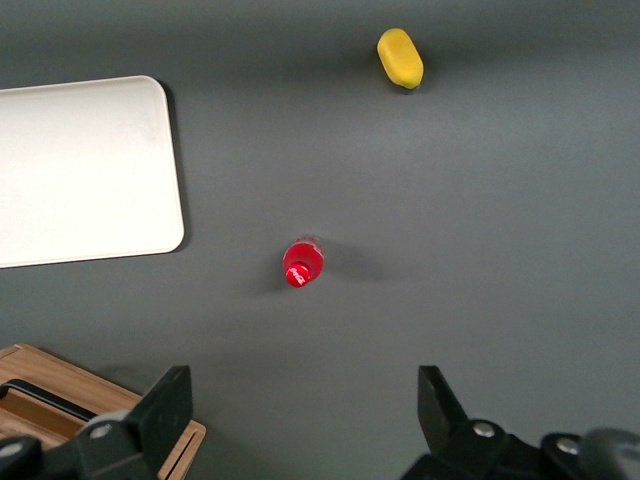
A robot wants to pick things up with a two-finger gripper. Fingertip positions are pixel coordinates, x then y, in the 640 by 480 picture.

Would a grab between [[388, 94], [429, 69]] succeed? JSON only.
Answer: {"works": true}

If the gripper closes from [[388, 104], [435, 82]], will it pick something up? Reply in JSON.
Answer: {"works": false, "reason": "slips"}

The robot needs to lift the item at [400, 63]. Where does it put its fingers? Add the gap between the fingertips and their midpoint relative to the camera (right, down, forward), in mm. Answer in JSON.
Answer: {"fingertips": [[390, 90], [408, 33]], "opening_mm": 85, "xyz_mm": [109, -261, 559]}

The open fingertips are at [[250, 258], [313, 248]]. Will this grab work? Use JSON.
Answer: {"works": false, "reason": "slips"}

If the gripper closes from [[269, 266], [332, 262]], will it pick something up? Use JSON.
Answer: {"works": true}

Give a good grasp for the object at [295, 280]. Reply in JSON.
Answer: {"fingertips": [[274, 265], [329, 267]]}

